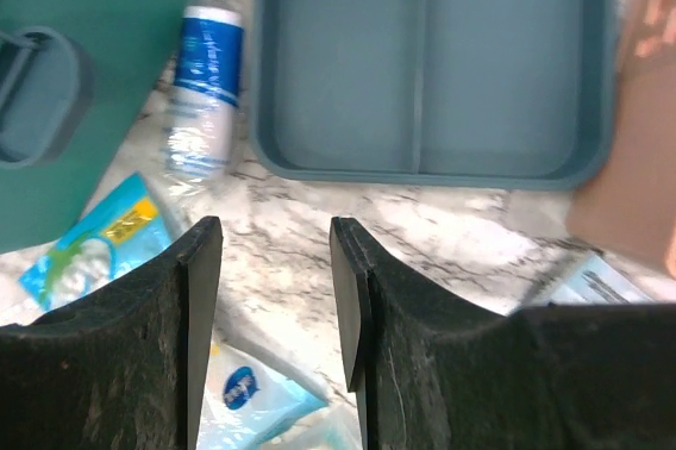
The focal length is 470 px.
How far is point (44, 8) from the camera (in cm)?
16.3
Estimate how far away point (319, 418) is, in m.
0.245
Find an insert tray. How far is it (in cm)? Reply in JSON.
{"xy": [426, 35], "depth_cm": 22.8}
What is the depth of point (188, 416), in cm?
9.6
